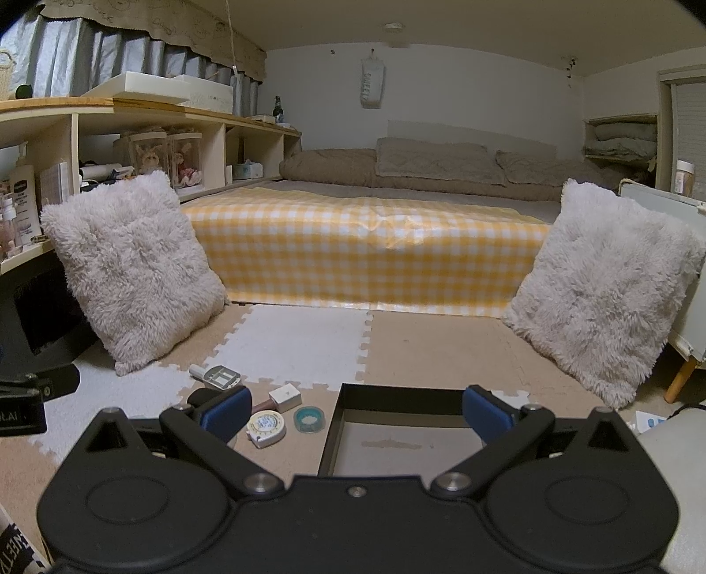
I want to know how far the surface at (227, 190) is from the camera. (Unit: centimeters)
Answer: It's about 109.2cm away.
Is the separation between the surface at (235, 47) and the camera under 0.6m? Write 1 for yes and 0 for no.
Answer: 0
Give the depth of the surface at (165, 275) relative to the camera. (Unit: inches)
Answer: The depth is 22.1in.
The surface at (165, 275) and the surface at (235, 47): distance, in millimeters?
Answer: Approximately 1614mm.
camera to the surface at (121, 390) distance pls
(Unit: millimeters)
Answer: It's about 452mm away.
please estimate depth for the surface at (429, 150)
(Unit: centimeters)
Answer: 175.7cm or so.
